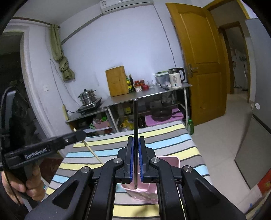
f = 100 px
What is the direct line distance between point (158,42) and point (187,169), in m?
1.74
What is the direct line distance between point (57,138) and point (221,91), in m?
1.99
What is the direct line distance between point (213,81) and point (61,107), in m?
2.35
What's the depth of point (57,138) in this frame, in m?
0.10
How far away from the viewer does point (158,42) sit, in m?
1.32
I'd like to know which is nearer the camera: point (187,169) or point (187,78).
point (187,169)
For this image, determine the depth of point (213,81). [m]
1.21
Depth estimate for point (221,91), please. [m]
1.27
